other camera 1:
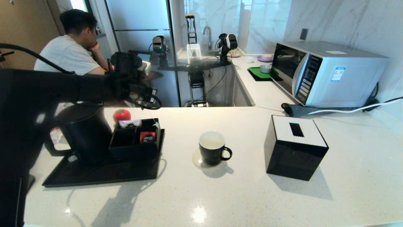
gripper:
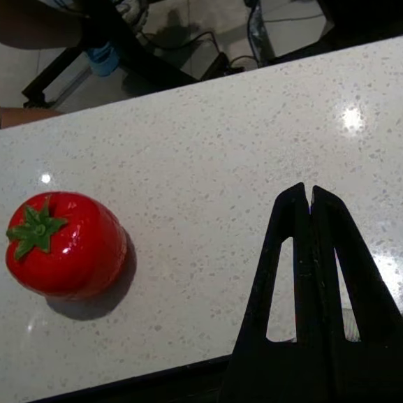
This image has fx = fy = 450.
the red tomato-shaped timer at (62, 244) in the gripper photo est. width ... 7.5 cm
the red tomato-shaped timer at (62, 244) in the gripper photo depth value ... 28.5 cm
